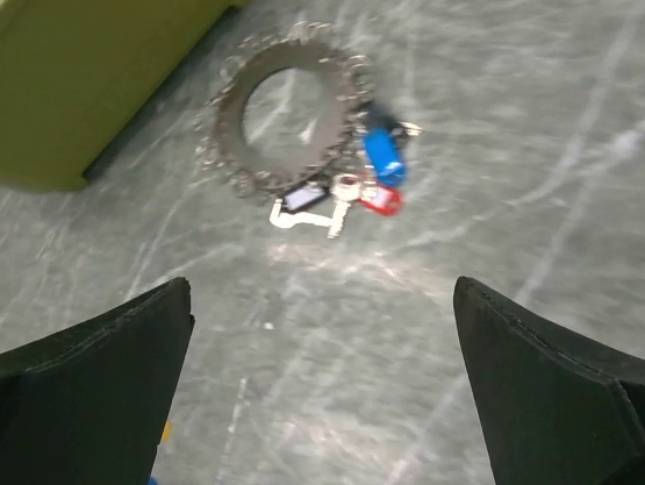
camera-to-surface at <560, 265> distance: 11.3 inches
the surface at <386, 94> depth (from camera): 14.3 inches
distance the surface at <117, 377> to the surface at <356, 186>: 10.8 inches
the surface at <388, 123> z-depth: 13.9 inches
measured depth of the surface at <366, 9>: 15.2 inches
